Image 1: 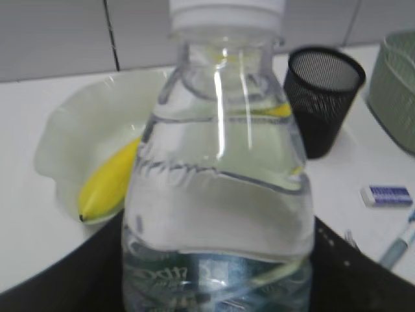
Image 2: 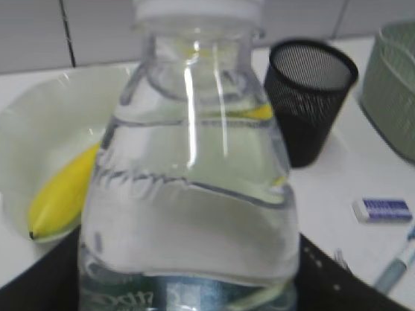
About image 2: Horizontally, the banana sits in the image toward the left.
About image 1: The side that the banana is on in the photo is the left.
